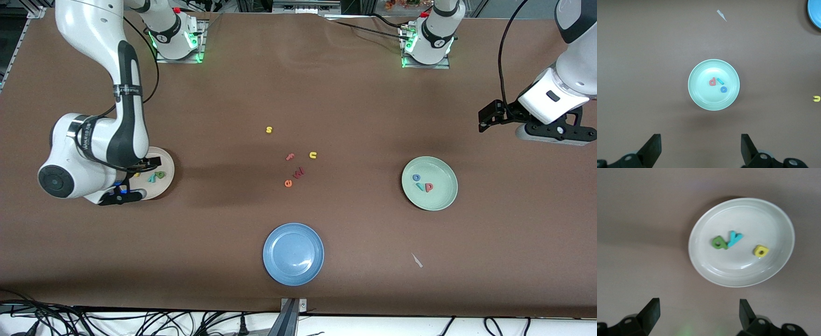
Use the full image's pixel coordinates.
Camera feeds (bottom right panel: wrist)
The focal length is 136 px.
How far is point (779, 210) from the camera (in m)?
0.218
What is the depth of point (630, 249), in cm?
30.0
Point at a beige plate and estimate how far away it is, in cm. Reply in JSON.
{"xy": [712, 273], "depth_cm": 31.0}
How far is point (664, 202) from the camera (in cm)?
24.1
